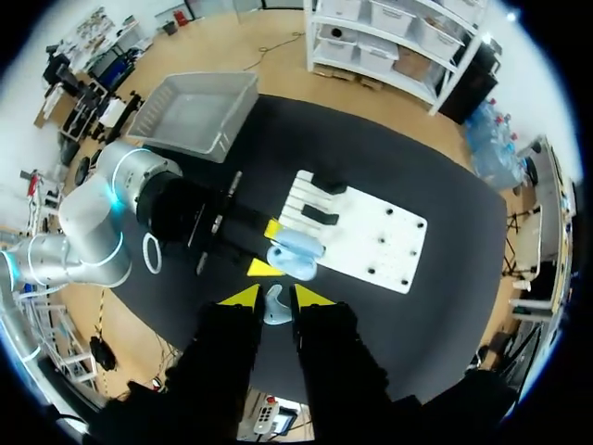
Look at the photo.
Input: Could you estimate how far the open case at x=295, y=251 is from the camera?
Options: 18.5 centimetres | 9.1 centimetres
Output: 18.5 centimetres
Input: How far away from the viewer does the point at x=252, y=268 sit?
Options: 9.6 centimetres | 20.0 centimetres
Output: 20.0 centimetres
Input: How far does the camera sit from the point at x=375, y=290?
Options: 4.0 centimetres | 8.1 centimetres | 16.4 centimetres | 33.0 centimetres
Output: 33.0 centimetres
